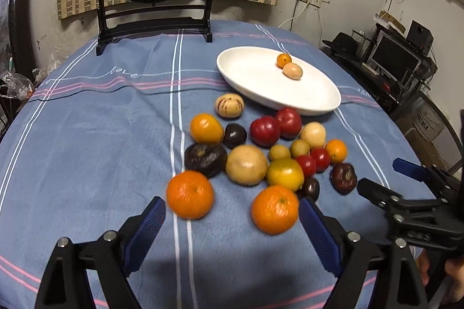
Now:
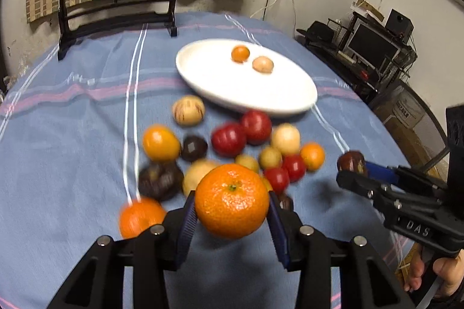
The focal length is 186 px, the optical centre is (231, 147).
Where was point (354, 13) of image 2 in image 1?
[377, 25]
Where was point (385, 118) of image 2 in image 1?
[405, 131]
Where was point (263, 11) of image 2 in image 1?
[290, 22]
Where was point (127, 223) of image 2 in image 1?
[177, 190]
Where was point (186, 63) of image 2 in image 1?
[226, 65]
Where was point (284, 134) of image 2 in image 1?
[312, 130]
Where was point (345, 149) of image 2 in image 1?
[365, 151]
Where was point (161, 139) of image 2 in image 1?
[208, 124]
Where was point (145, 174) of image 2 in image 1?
[193, 153]
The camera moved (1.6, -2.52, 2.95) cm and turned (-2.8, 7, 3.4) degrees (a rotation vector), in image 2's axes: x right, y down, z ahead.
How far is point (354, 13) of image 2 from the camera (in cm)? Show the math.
Match in image 1: (377, 25)
Lens distortion: too large to triangulate
Depth by eye ≈ 95.4 cm
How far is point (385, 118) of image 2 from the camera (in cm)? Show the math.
Match in image 1: (405, 131)
Lens distortion: too large to triangulate
Depth by eye ≈ 90.0 cm
